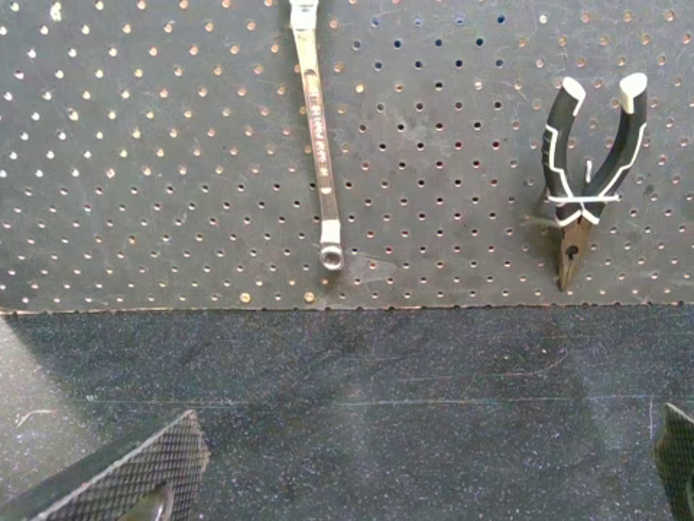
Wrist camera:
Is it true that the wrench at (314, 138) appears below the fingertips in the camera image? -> No.
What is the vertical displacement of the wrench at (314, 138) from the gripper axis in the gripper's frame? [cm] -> Up 1.0 centimetres.
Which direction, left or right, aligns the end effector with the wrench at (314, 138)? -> Left.
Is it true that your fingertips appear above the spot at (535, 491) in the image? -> Yes.
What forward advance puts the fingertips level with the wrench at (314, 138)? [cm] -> 23.4 centimetres.
